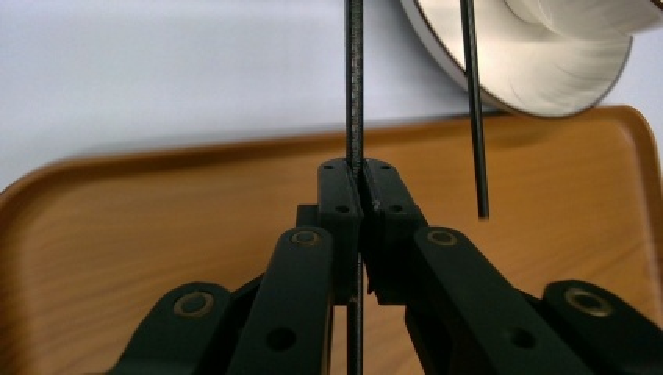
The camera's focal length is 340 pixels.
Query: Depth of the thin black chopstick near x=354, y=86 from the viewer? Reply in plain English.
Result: From the lens, the thin black chopstick near x=354, y=86 is about 96 millimeters away.
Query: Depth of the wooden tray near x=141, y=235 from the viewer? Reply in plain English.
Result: From the lens, the wooden tray near x=141, y=235 is about 124 millimeters away.
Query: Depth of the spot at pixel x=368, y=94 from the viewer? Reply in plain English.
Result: From the lens, the spot at pixel x=368, y=94 is about 171 millimeters away.
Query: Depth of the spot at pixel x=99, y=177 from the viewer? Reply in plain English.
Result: From the lens, the spot at pixel x=99, y=177 is about 118 millimeters away.
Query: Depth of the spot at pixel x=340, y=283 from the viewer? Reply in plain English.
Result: From the lens, the spot at pixel x=340, y=283 is about 78 millimeters away.
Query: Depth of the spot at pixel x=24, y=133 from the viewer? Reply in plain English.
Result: From the lens, the spot at pixel x=24, y=133 is about 115 millimeters away.
